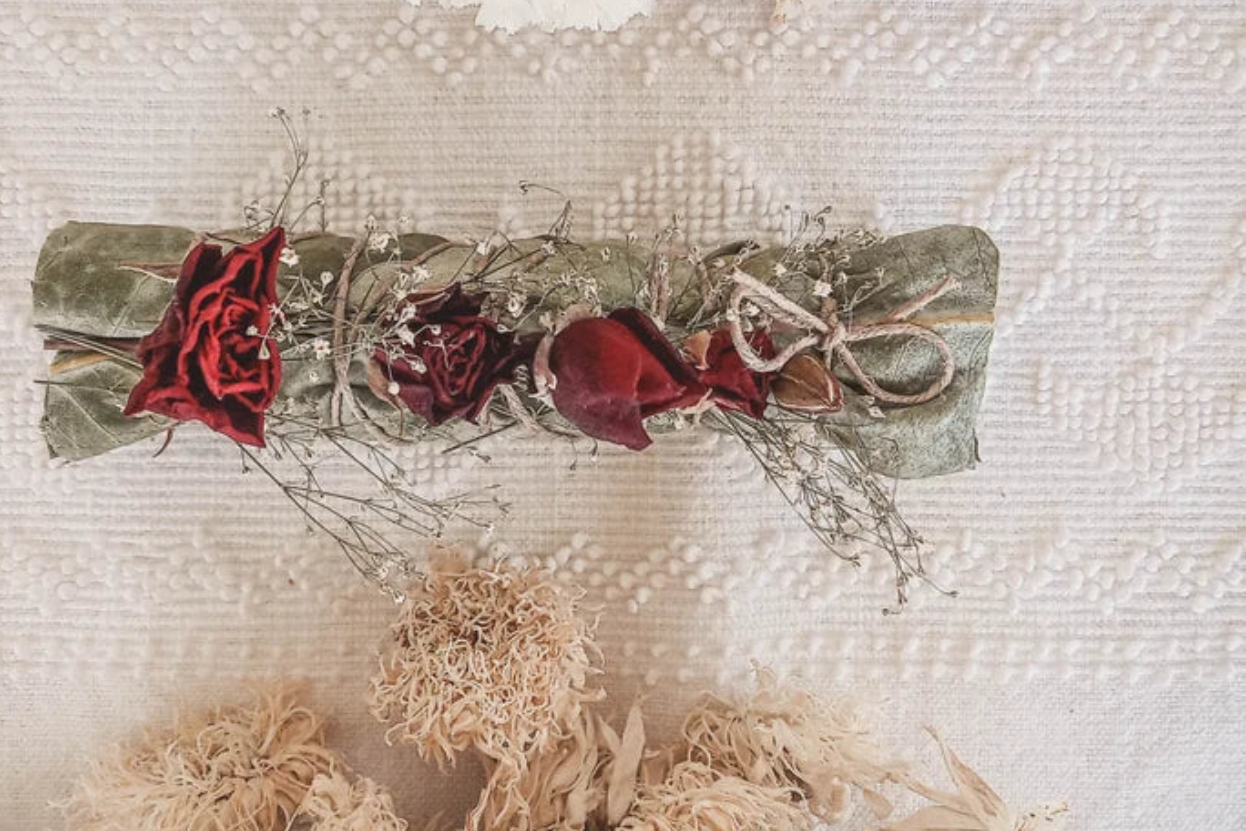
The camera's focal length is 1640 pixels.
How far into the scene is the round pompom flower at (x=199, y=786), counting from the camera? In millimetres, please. 329 mm, roughly.
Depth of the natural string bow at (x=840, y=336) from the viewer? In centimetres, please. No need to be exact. About 31 cm.
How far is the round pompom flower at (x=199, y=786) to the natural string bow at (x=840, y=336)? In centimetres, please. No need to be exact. They're about 16 cm apart.
